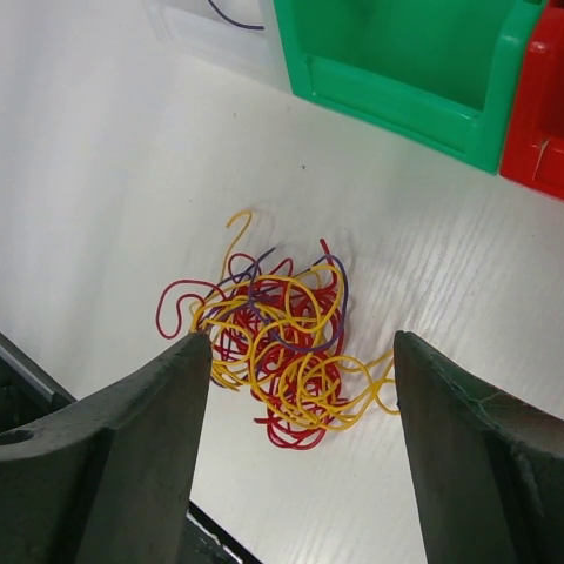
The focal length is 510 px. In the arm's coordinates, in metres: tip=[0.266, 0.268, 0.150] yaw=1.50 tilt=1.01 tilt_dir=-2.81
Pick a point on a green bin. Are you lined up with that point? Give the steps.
Green bin: at (408, 64)
Where the gripper would land if lowered straight down: (441, 317)
Gap right in the image ≈ -0.015 m
Gap up in the image ≈ 0.135 m
Image right, in the arm's axes = (cos(yaw), sin(yaw)) = (cos(1.50), sin(1.50)) = (0.071, 0.997)
Image up, in the arm's axes = (-sin(yaw), cos(yaw)) = (-0.997, 0.071)
Move = gap right * image right + gap up * image up = -0.015 * (0.071, 0.997) + 0.135 * (-0.997, 0.071) = (-0.136, -0.005) m
Target = tip + move = (0.266, 0.268) + (-0.136, -0.005) = (0.130, 0.263) m
Distance to move = sqrt((-0.136)^2 + (-0.005)^2) = 0.136 m
Lined up (within 0.02 m)? 0.136 >= 0.02, so no
